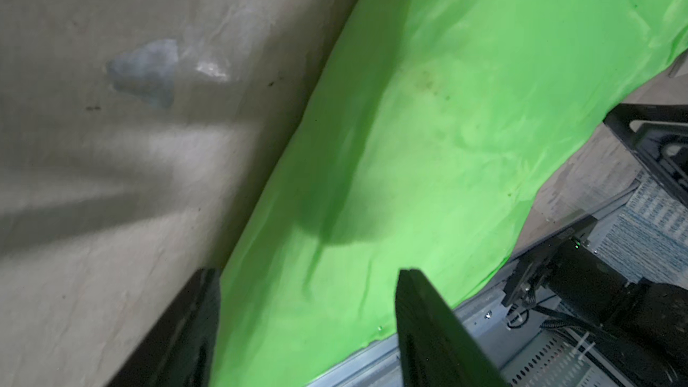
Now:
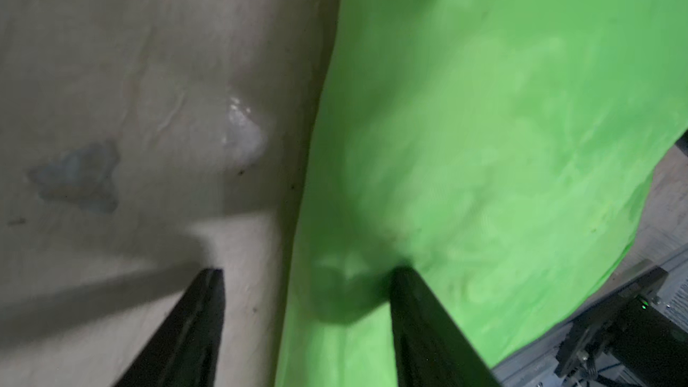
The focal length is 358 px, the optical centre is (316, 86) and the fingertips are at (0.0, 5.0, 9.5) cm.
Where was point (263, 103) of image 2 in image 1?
[295, 21]
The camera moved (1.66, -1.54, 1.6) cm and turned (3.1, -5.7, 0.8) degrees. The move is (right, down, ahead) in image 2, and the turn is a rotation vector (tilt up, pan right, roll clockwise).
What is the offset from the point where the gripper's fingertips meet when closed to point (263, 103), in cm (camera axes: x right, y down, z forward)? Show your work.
Match in image 1: (295, 21)
Lens distortion: small
With the camera's turn undone = (295, 21) rotated by (-3.1, 5.7, -0.8) degrees = (330, 41)
Disparity in x = 330 - 263 = 67 px
Pixels from centre = 330 - 316 = 14 px
Depth = (focal length * move right - pixels from centre * move ahead) / disparity = (358 * 1.66 - 14 * 1.6) / 67 = (594.28 - 22.4) / 67 = 571.88 / 67 = 8.5 cm
Right of the camera = (x - centre x) * depth / focal length = (263 - 316) * 8.5 / 358 = -1.3 cm
Down from the camera = (y - centre y) * depth / focal length = (103 - 86) * 8.5 / 358 = 0.4 cm
From the fingertips = (right, down, depth) - fingertips = (-1.3, 0.4, 8.5) - (0.0, 5.0, 9.5) = (-1.3, -4.6, -1.0) cm
Between the fingers? no
